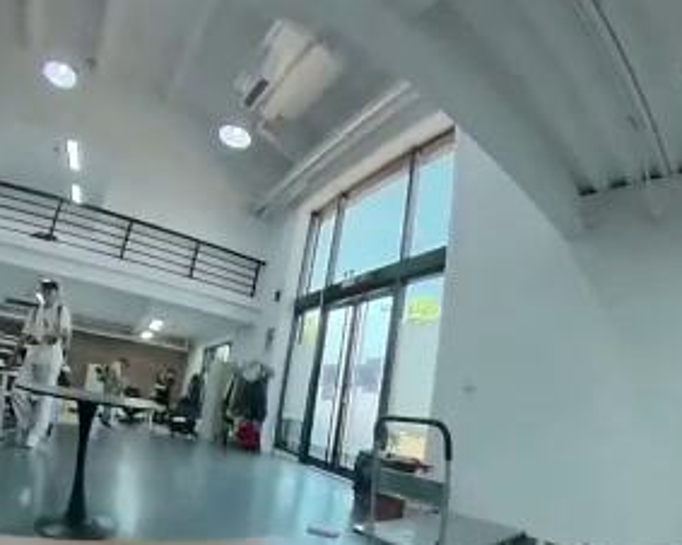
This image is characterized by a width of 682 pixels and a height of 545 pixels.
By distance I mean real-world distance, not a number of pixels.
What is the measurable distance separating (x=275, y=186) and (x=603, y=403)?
6.26 m

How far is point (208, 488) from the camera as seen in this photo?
278.4 cm

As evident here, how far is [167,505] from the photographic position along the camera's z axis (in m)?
2.16

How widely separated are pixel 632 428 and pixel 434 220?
10.248 feet

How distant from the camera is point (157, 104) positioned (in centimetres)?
654.4

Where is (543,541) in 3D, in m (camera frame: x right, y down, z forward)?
(1.360, 1.677, 1.726)

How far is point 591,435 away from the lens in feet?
6.23

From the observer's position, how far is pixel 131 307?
662.4cm

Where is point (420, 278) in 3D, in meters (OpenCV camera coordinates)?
(0.912, 0.050, 4.210)

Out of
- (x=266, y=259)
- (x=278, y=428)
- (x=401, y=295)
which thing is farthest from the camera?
(x=266, y=259)

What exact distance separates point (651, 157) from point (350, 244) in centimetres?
411.7

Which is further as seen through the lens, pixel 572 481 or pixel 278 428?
pixel 278 428

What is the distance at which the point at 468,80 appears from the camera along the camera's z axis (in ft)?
5.83

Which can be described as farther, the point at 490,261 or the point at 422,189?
the point at 422,189

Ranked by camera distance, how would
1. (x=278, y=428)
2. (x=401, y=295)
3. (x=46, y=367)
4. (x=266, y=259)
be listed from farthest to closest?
(x=266, y=259)
(x=278, y=428)
(x=401, y=295)
(x=46, y=367)

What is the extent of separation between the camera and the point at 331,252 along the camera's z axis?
231.90 inches

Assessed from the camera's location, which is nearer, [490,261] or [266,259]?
[490,261]

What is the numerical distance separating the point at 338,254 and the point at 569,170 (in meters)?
3.85

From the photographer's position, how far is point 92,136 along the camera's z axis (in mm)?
5986

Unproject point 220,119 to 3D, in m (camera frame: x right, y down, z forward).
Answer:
(-2.137, -2.837, 6.642)

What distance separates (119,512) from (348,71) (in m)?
5.54

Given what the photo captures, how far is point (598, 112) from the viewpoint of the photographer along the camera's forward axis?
186.2cm

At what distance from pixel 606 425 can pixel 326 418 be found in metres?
3.57
